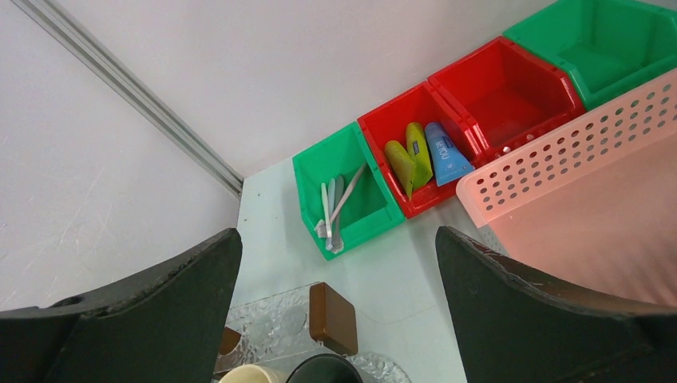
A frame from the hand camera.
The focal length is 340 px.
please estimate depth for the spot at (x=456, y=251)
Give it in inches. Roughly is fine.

5 in

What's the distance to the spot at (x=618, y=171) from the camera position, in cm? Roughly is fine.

38 cm

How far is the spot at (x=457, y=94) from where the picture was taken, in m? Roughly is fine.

0.54 m

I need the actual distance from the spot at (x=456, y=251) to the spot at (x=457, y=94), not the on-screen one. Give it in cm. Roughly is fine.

47 cm

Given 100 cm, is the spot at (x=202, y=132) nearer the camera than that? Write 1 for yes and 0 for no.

1

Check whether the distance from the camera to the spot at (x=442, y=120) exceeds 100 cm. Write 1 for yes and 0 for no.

0

